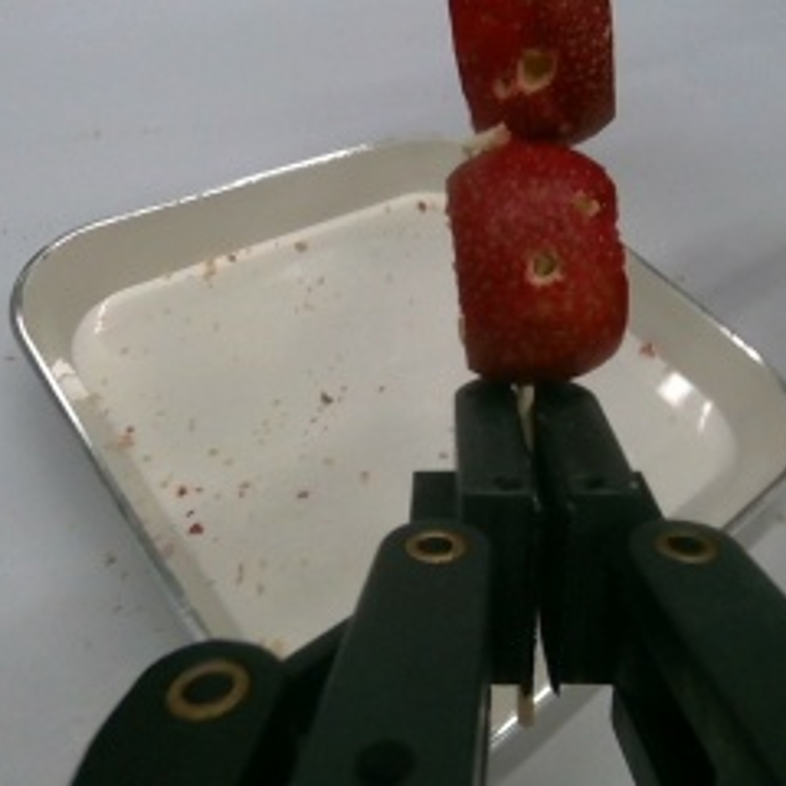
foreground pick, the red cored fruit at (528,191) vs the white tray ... the red cored fruit
